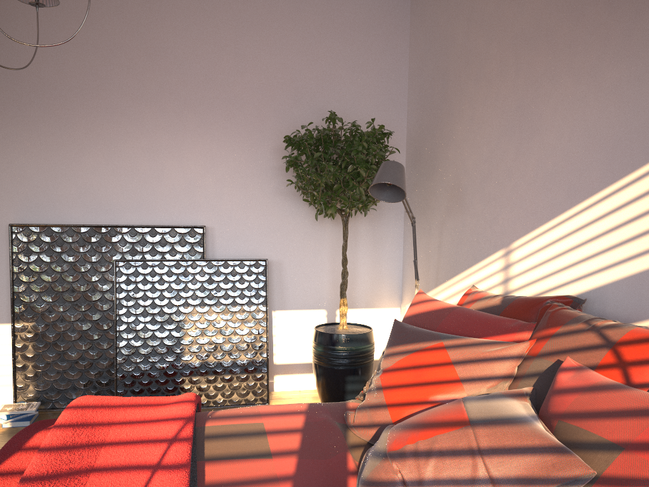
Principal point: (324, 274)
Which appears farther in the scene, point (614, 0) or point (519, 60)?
point (519, 60)

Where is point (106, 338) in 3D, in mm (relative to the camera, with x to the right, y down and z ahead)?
(-1483, 438, 3811)

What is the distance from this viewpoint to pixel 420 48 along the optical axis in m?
3.97

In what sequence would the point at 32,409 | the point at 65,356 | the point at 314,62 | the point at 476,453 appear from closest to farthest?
the point at 476,453 < the point at 32,409 < the point at 65,356 < the point at 314,62

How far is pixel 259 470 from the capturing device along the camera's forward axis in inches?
68.8

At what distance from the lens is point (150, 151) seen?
152 inches

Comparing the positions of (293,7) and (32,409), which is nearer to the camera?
(32,409)

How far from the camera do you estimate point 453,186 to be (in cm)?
347

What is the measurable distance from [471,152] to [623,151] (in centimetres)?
122

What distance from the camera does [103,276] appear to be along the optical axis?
3.79 metres

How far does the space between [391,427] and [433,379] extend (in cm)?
32

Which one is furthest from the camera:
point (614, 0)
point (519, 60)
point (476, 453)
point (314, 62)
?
point (314, 62)

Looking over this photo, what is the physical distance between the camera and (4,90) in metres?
3.63

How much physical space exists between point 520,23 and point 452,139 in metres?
0.85

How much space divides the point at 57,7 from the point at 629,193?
356cm

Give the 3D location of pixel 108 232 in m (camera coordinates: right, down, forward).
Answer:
(-1.46, -0.28, 3.78)

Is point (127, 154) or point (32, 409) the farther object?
point (127, 154)

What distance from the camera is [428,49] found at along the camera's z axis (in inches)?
151

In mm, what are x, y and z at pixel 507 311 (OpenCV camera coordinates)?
(769, 153, 2353)

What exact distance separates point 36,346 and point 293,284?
179 centimetres

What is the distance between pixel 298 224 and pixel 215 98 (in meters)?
1.06

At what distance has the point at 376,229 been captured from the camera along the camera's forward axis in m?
4.27

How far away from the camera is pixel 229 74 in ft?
12.9
